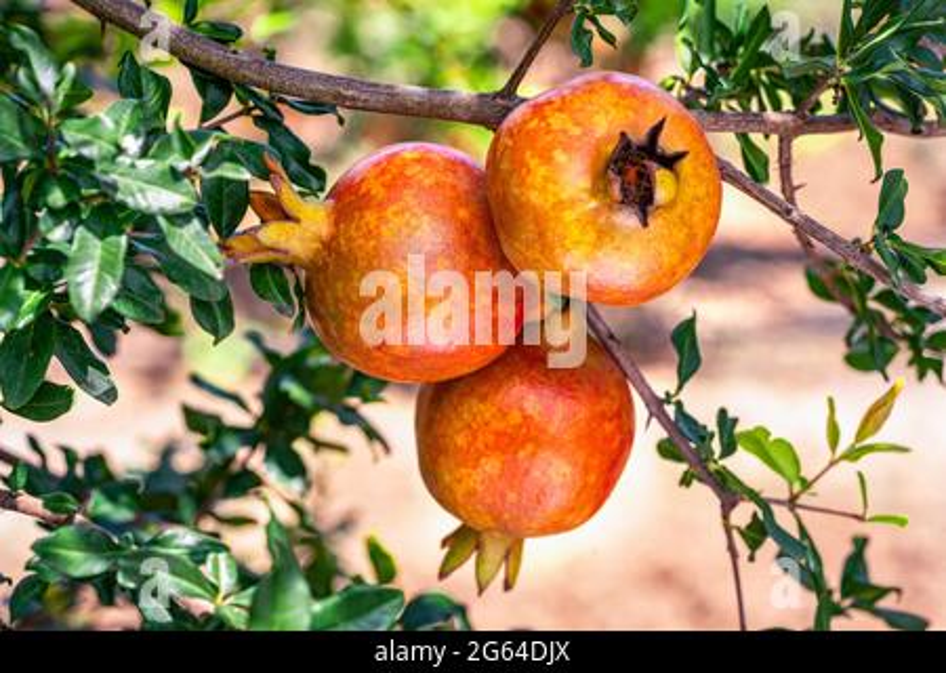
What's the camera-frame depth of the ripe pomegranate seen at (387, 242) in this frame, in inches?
31.0 inches or so.
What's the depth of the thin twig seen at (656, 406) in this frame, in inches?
34.2 inches or so.
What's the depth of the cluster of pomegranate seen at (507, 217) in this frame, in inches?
29.9 inches or so.
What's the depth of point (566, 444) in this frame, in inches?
33.5 inches or so.
